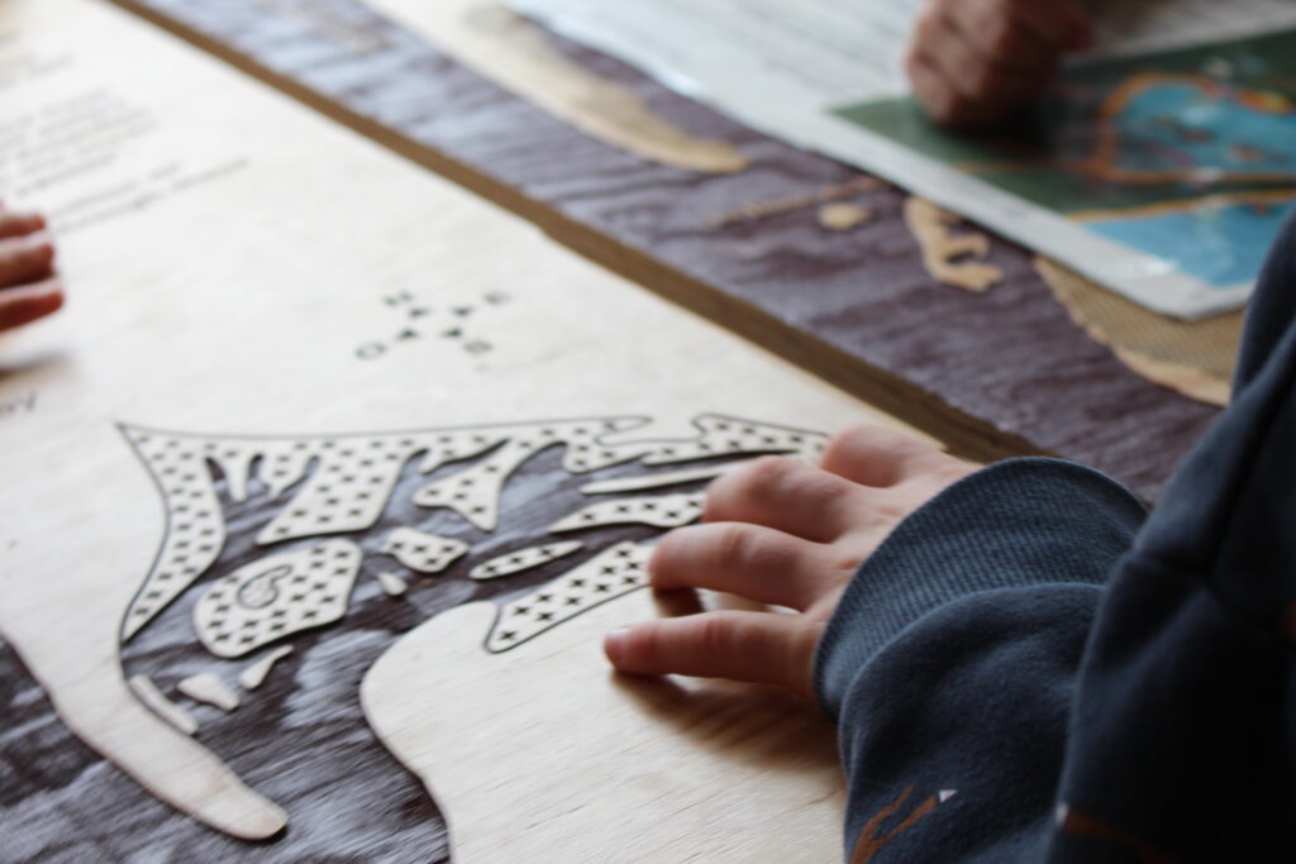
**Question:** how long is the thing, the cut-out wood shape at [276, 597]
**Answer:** 2.0 in.

